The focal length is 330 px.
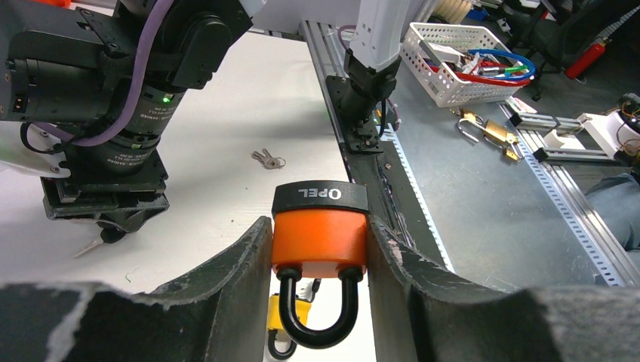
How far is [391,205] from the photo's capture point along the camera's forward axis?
53.4 cm

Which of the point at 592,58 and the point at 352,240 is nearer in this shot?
the point at 352,240

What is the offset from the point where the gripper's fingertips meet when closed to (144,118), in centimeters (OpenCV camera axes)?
(-14.3, -7.0, 11.1)

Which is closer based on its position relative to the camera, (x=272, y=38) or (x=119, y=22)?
(x=119, y=22)

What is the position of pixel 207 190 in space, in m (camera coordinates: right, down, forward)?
(-0.160, 0.011, 0.444)

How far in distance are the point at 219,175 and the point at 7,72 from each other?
290 mm

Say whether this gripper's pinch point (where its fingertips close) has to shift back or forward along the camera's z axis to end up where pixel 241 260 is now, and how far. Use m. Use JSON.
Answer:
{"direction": "back", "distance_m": 0.055}

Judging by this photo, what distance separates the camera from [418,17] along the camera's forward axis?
0.826 meters

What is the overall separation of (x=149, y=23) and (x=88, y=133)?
10.8 centimetres

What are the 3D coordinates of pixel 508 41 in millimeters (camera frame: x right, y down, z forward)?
(1965, -1512, 3468)

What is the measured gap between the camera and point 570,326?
0.031 meters

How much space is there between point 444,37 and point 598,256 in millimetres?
617

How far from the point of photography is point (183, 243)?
392mm

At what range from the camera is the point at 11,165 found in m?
0.242

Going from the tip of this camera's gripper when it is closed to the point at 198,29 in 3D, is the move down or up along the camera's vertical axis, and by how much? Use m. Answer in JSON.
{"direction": "up", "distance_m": 0.123}

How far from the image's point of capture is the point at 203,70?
0.814 feet

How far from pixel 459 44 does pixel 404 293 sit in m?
0.981

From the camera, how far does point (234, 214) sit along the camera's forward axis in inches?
17.14

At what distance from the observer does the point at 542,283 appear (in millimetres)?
544

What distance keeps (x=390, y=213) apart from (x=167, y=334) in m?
0.491

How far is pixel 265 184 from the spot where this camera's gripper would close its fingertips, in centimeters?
34.1

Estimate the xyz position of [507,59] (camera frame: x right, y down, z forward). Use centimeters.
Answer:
(48.7, -33.0, 86.3)

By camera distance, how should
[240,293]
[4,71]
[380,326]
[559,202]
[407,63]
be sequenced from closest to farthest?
[240,293] < [380,326] < [4,71] < [559,202] < [407,63]

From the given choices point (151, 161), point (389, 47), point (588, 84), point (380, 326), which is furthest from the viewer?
point (588, 84)

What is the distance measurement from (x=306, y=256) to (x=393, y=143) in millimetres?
521

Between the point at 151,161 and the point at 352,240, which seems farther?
the point at 151,161

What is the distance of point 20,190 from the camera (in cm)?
36.7
